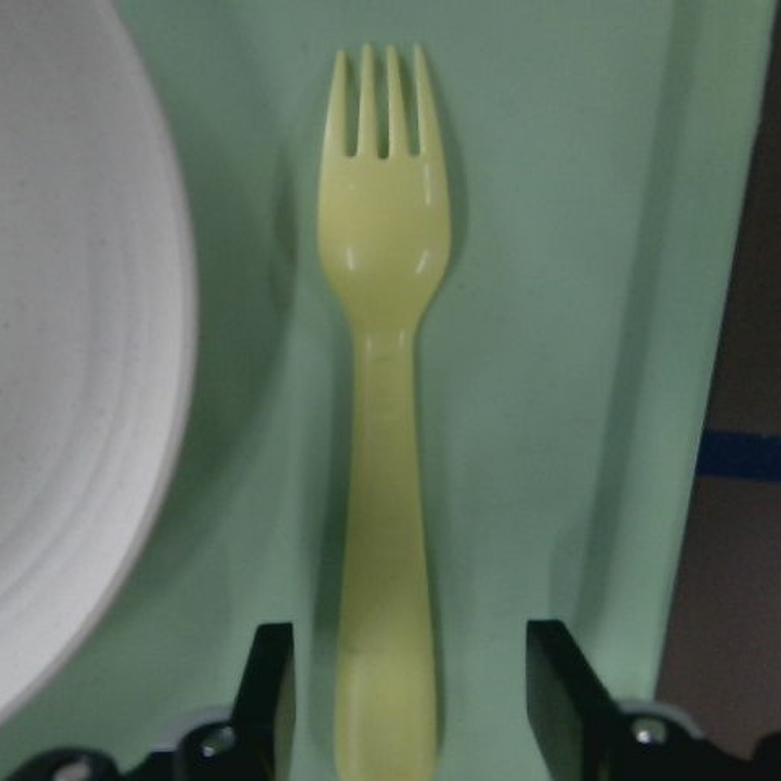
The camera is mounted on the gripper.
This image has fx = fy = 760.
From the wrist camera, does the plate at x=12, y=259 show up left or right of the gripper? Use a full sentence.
In this image, the plate at x=12, y=259 sits on the gripper's left.

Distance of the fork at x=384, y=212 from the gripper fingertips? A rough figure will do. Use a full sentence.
The gap from the gripper tips to the fork at x=384, y=212 is around 9 cm.

